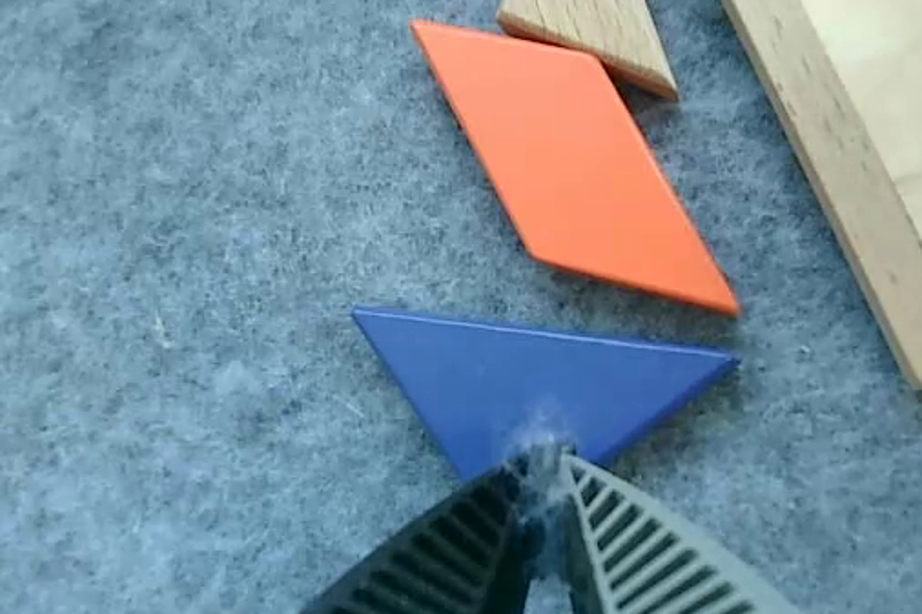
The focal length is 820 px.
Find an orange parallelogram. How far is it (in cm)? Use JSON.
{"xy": [580, 183], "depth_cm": 13.5}
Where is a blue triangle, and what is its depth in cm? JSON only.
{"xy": [496, 390], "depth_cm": 13.4}
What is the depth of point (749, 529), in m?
0.133
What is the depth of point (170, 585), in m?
0.153
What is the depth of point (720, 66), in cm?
14.1
